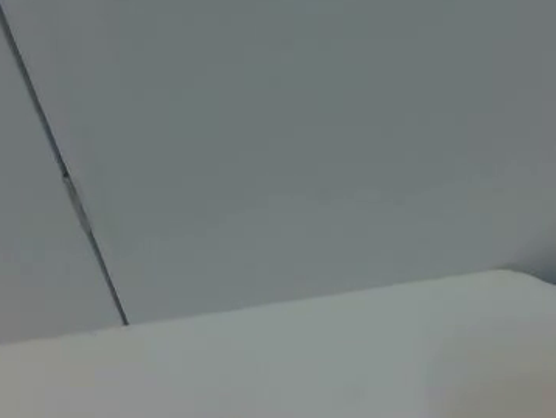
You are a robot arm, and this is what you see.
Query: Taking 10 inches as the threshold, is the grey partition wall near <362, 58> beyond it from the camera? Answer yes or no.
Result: Yes.
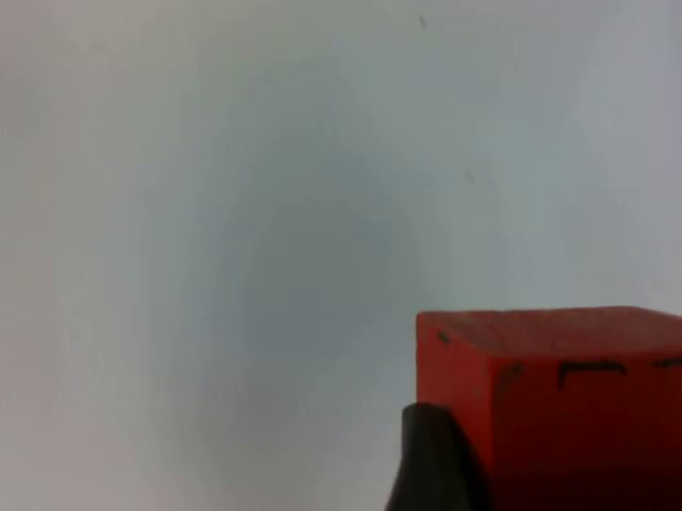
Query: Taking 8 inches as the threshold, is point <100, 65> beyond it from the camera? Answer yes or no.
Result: Yes.
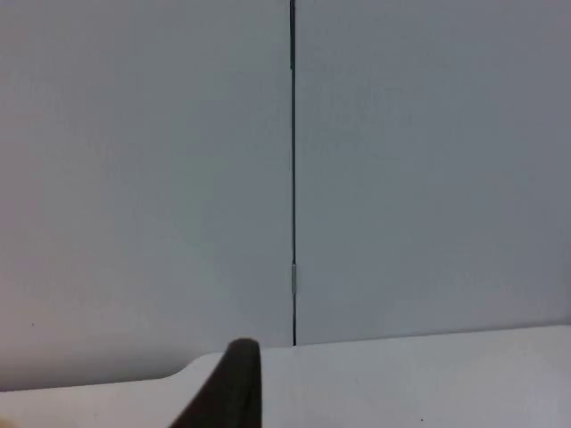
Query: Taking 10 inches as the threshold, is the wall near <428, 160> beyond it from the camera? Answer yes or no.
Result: Yes.
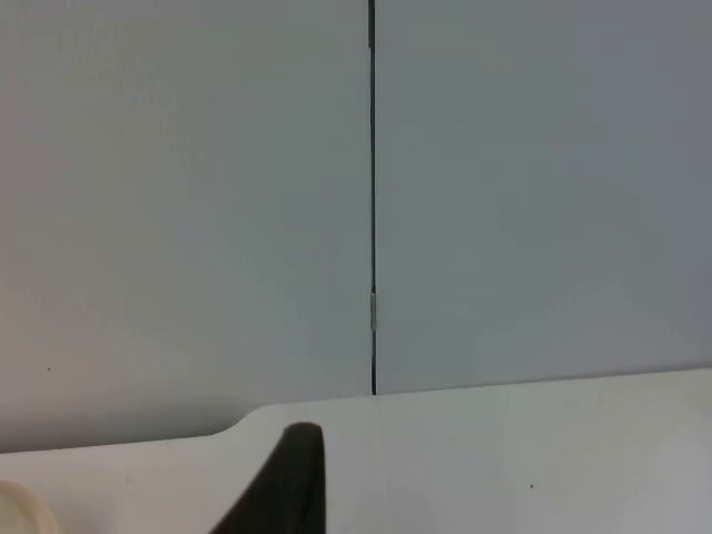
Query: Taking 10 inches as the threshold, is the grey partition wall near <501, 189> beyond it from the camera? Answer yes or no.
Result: Yes.
